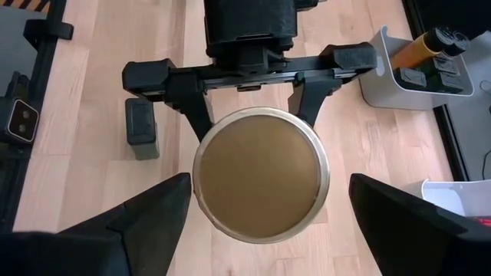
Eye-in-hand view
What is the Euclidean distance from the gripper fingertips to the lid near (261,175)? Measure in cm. 0.5 cm in a straight line.
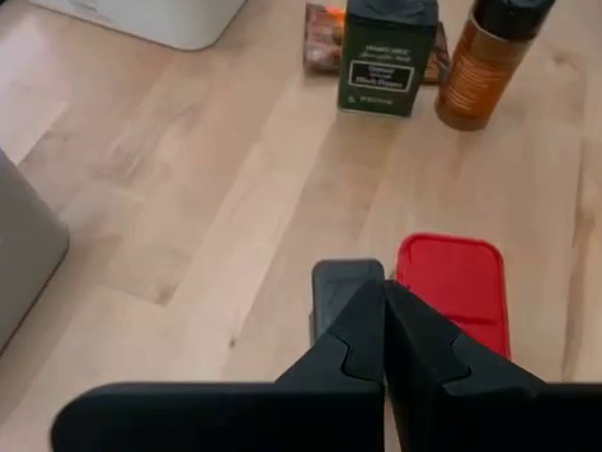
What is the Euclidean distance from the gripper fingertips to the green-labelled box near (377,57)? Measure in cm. 21.1 cm in a straight line.
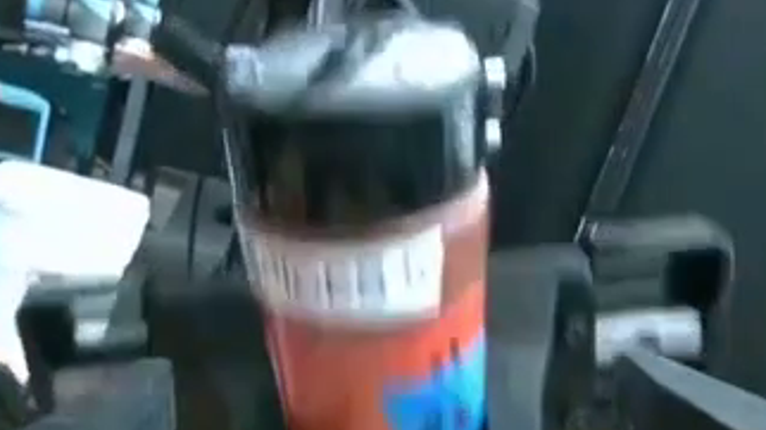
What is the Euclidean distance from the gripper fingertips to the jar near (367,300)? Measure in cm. 2.3 cm in a straight line.
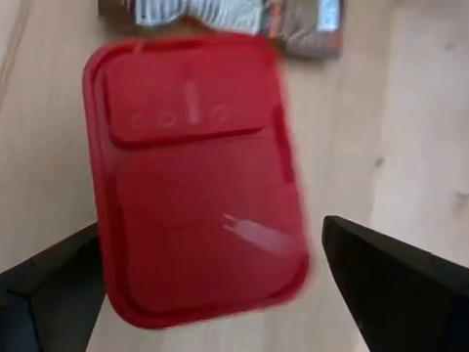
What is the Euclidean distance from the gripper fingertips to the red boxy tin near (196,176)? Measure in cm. 4.5 cm in a straight line.
